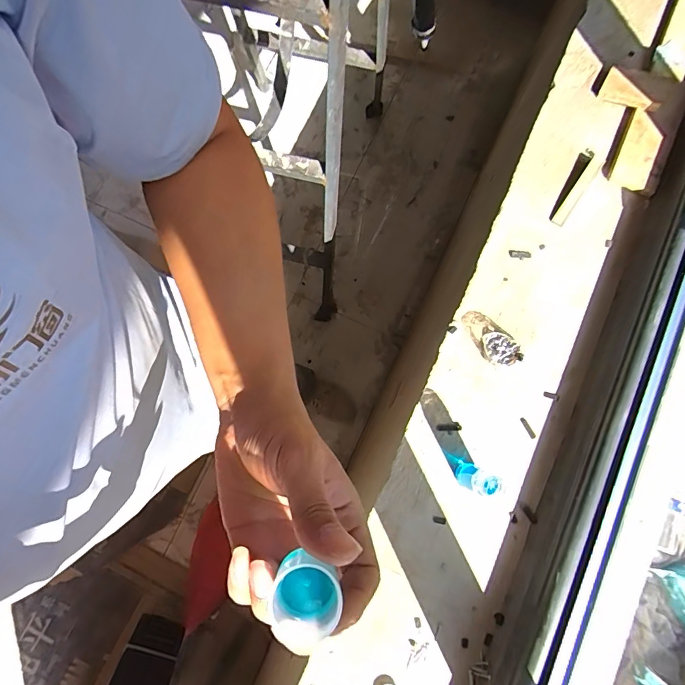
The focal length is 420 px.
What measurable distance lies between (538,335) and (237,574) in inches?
21.76

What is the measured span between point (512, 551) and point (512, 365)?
25.8 cm

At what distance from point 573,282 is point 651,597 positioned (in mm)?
1169

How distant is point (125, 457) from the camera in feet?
0.96

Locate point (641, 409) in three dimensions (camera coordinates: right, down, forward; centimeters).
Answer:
(38.8, 8.7, 54.0)

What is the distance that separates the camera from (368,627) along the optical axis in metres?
0.56

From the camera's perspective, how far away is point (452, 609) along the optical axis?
55.9 cm

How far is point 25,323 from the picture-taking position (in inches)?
6.78

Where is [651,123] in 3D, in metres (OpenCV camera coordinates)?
(0.500, -0.353, 0.672)

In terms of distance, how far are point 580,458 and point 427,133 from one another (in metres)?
1.34

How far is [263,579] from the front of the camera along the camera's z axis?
8.15 inches

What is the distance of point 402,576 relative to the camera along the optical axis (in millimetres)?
565

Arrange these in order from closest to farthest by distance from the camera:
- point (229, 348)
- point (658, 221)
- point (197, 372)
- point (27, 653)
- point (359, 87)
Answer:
point (229, 348), point (197, 372), point (658, 221), point (27, 653), point (359, 87)

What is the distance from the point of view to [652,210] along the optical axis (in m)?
0.65

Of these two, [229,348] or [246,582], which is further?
[229,348]

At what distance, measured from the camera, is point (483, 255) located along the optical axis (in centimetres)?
65.0

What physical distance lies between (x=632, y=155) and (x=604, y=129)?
0.205 ft

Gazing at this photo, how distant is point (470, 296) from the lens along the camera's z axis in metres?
0.64

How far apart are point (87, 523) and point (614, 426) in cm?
58.2

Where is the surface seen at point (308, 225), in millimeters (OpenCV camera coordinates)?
(-126, -429, 1528)

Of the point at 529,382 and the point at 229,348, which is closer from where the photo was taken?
the point at 229,348

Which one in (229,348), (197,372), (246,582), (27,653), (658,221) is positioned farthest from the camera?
(27,653)

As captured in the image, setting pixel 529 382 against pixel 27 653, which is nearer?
pixel 529 382
